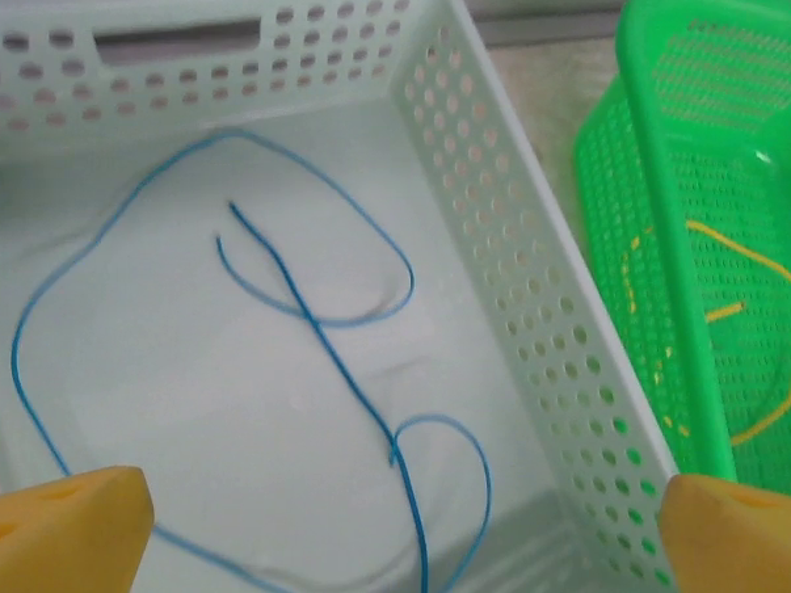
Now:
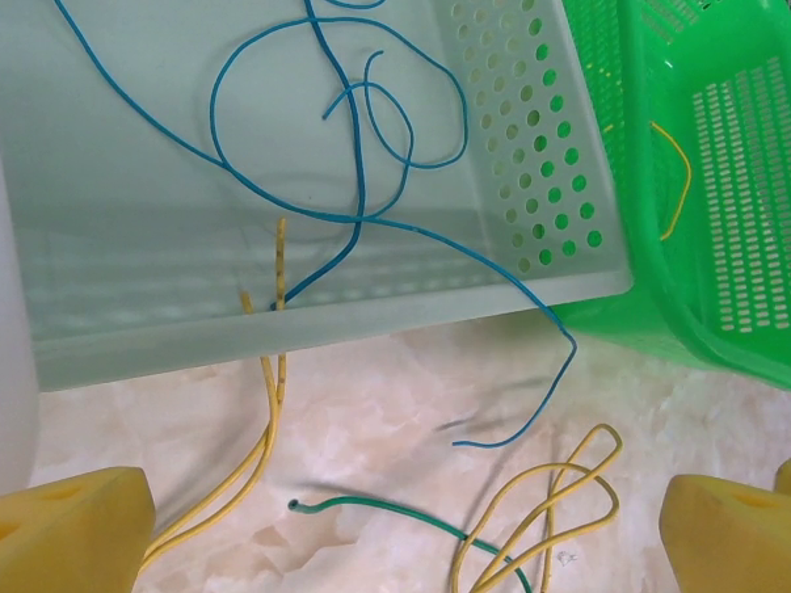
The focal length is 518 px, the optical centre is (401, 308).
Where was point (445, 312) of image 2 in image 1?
out of view
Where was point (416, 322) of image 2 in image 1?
out of view
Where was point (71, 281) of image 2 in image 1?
out of view
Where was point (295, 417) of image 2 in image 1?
out of view
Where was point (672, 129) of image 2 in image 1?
[778, 240]
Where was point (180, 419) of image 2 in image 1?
out of view
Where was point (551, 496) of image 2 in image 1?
out of view
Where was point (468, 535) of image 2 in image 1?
out of view
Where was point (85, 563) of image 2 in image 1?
on the gripper
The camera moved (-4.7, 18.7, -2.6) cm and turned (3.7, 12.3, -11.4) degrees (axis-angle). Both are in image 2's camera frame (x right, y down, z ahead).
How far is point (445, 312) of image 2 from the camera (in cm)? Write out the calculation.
Match in image 1: out of view, so can't triangulate
Estimated depth ≈ 17.3 cm
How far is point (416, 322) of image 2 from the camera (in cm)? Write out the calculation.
Match in image 1: out of view, so can't triangulate
Estimated depth ≈ 16.6 cm
